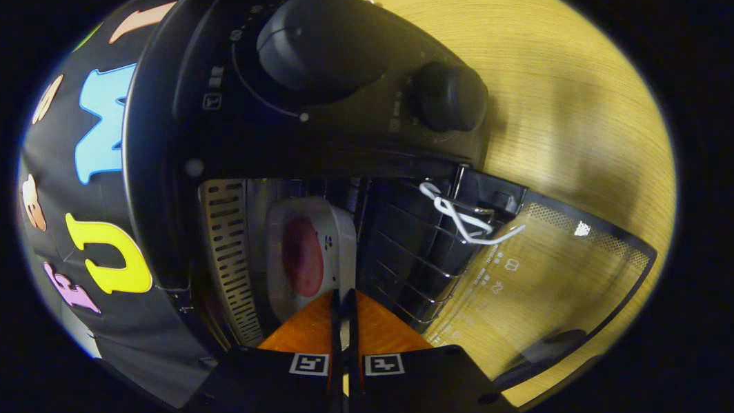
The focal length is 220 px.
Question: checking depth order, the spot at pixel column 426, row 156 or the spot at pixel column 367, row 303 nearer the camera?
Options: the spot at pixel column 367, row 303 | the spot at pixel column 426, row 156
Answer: the spot at pixel column 426, row 156

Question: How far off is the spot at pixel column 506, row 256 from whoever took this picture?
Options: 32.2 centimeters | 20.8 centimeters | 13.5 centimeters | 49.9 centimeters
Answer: 13.5 centimeters

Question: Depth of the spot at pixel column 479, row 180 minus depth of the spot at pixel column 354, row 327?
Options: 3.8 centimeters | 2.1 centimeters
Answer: 2.1 centimeters

